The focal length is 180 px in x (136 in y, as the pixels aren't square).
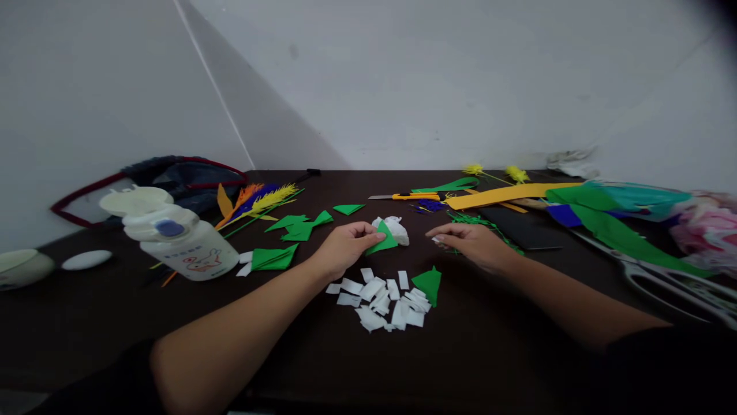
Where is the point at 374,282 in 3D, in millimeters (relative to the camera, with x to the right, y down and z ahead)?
(8, 148, 268)

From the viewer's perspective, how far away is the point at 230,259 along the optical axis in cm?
30.0

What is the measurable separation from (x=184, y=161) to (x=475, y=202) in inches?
32.30

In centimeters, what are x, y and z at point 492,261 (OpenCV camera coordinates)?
(16.1, 9.3, 23.6)

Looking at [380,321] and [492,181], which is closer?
[380,321]

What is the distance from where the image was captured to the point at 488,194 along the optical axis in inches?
20.58

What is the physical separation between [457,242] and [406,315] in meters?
0.143

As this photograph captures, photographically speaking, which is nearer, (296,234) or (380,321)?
(380,321)

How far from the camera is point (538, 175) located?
2.472ft

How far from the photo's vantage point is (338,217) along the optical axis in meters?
0.447

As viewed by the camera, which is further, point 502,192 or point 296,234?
point 502,192

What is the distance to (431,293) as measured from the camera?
0.851 feet

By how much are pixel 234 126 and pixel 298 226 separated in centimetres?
65.6

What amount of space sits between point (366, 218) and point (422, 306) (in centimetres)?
25.7

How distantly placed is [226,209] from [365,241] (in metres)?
0.428

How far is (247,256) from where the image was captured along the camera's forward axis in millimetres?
332

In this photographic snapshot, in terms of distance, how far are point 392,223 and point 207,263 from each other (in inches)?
12.86

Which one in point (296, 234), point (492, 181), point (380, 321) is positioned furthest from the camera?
point (492, 181)

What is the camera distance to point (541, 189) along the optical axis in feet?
1.655

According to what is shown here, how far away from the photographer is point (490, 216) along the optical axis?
0.430 metres

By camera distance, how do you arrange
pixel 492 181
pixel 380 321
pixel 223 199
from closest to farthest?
pixel 380 321
pixel 223 199
pixel 492 181

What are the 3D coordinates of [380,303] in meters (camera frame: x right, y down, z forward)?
(0.016, 0.168, 0.242)

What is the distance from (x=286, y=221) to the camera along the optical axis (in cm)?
43.1
